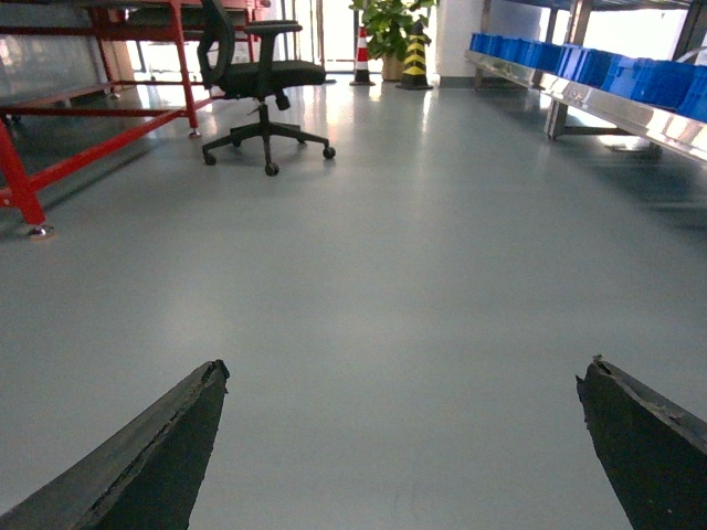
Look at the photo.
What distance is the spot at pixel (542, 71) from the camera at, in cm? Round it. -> about 241cm
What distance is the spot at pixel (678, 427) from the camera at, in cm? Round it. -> about 7cm
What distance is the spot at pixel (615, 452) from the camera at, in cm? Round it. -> about 9cm
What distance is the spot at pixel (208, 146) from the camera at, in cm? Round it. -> about 216cm
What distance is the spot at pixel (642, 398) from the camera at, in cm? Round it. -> about 8cm
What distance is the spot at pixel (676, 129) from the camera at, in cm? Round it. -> about 140cm
